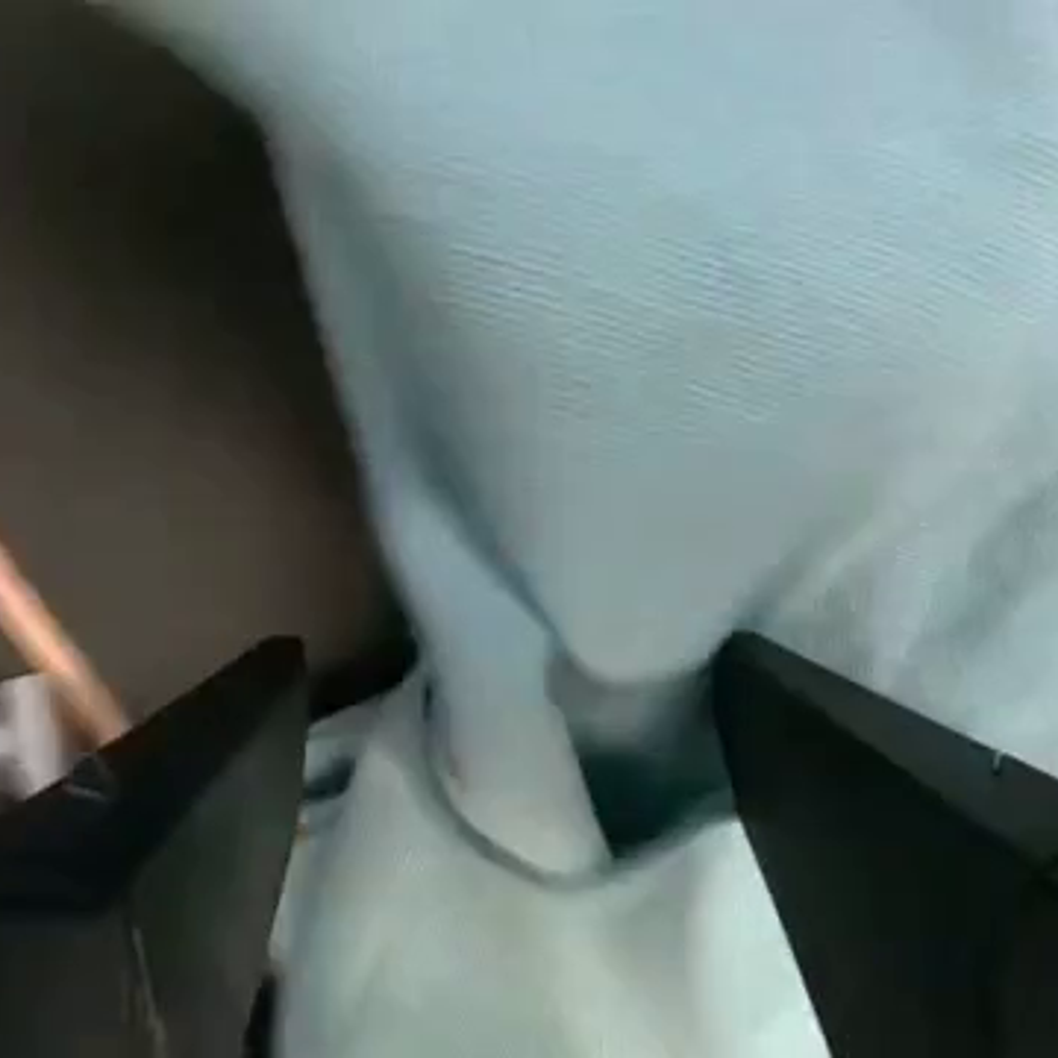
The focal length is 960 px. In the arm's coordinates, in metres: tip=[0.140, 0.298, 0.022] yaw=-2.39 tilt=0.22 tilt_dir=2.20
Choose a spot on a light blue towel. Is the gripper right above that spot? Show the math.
Light blue towel: at (539, 706)
Spot straight below the gripper: (540, 690)
Offset right in the image: about 0.000 m
Offset up in the image: about 0.000 m
Image right, in the arm's axes = (cos(yaw), sin(yaw)) = (cos(-2.39), sin(-2.39)) = (-0.731, -0.683)
Image up, in the arm's axes = (-sin(yaw), cos(yaw)) = (0.683, -0.731)
Move = offset right * image right + offset up * image up = 0.000 * (-0.731, -0.683) + 0.000 * (0.683, -0.731) = (0.000, 0.000) m
Goal = tip + move = (0.140, 0.298) + (0.000, 0.000) = (0.140, 0.298) m
Length of the move = sqrt(0.000^2 + 0.000^2) = 0.000 m
Lined up (within 0.02 m)? 0.000 < 0.02, so yes
